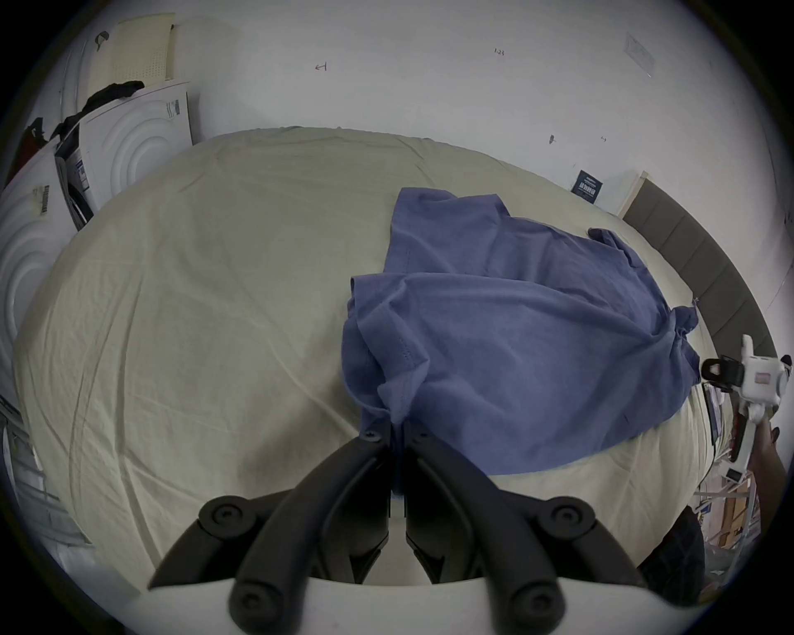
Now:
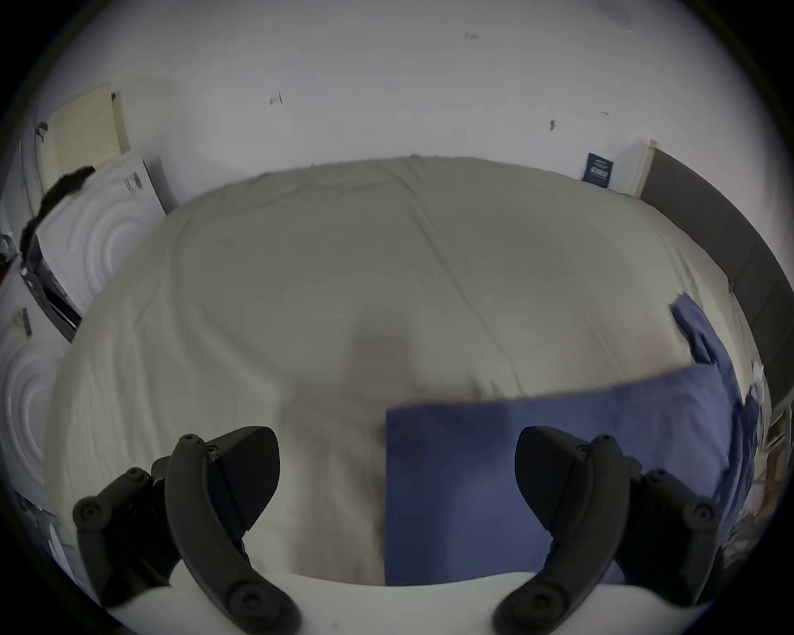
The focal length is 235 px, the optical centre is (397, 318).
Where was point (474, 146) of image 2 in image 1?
[479, 142]
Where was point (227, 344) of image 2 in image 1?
[276, 193]
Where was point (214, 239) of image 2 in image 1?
[257, 154]
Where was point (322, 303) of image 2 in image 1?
[351, 185]
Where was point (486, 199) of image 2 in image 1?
[475, 171]
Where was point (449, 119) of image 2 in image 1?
[463, 116]
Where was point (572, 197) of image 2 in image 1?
[551, 192]
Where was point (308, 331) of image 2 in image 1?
[340, 193]
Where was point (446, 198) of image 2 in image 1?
[444, 163]
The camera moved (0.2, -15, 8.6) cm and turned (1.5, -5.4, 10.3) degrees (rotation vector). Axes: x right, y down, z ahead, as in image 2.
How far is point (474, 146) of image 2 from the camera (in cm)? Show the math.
Same point in image 1: (479, 142)
Lens distortion: too large to triangulate
Estimated depth ≈ 65.8 cm
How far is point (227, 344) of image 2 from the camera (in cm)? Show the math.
Same point in image 1: (276, 193)
Lens distortion: too large to triangulate
Estimated depth ≈ 18.3 cm
